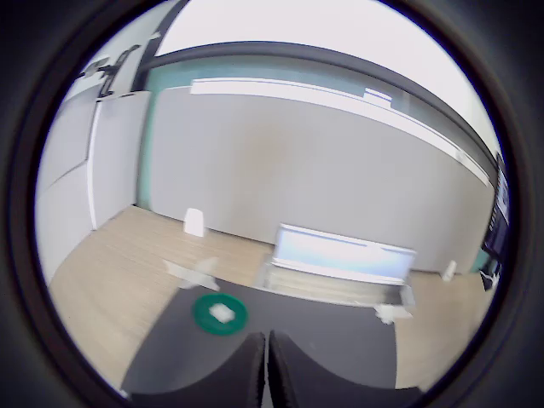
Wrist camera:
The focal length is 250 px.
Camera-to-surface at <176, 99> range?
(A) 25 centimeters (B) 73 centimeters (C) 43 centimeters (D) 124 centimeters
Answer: (C) 43 centimeters
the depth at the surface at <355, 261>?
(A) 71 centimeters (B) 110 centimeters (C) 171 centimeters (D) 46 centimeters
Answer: (D) 46 centimeters
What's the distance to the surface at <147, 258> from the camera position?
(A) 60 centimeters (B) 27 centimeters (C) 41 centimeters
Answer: (C) 41 centimeters
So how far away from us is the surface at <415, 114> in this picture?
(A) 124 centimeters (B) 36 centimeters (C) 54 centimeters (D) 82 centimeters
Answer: (B) 36 centimeters
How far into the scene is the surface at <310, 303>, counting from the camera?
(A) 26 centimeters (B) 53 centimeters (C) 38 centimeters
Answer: (C) 38 centimeters
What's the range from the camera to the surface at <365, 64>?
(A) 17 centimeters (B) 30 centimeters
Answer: (B) 30 centimeters
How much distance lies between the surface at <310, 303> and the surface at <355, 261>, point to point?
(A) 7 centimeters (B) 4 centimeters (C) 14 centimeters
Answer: (C) 14 centimeters
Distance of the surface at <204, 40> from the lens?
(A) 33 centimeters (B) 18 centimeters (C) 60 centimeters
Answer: (A) 33 centimeters
